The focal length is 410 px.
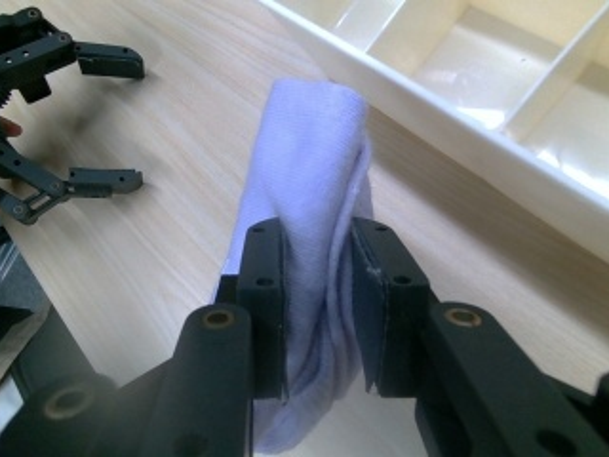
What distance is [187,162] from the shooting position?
0.804 ft

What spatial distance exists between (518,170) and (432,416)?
2.94 inches

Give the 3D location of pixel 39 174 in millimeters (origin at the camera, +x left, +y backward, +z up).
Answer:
(148, -221, 30)

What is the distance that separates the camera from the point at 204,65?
0.251 metres

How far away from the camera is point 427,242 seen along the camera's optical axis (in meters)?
0.186

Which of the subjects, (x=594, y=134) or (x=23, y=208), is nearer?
(x=594, y=134)

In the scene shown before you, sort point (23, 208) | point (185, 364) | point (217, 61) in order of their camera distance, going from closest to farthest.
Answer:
1. point (185, 364)
2. point (23, 208)
3. point (217, 61)

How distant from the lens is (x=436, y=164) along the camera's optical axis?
18.9 cm

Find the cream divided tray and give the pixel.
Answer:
(488,128)

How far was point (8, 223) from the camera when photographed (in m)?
0.305

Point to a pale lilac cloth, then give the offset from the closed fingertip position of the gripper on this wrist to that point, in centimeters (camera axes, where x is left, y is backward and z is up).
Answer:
[313, 200], offset (0.0, 1.2, 1.5)

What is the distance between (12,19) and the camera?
0.228 metres

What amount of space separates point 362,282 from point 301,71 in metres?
0.165

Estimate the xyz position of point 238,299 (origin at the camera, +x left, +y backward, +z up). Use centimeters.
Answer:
(1.2, -7.5, -1.3)

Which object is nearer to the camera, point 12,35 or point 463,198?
point 463,198

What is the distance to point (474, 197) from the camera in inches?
7.12

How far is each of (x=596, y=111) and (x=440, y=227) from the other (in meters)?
0.074

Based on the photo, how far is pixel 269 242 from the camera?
0.297 feet

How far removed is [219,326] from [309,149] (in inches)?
2.15
